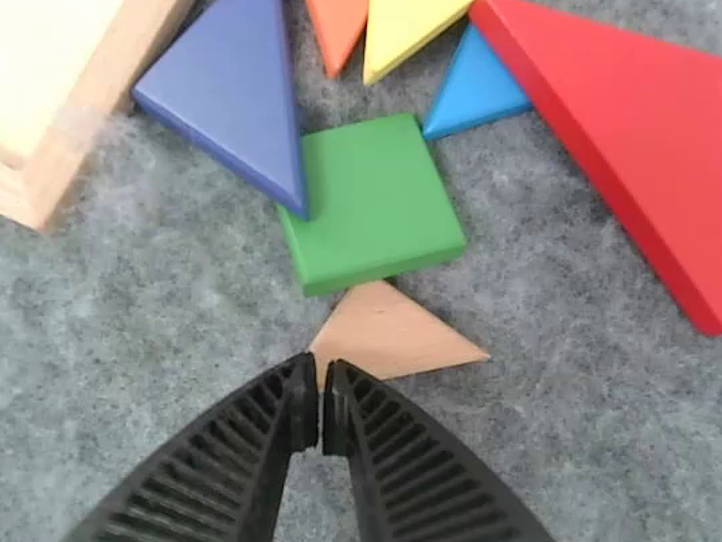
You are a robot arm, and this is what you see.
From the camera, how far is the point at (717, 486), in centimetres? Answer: 14.2cm
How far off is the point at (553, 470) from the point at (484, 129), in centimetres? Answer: 8.1cm
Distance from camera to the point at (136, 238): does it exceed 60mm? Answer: yes
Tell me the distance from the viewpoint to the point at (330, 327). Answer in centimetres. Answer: 12.7cm
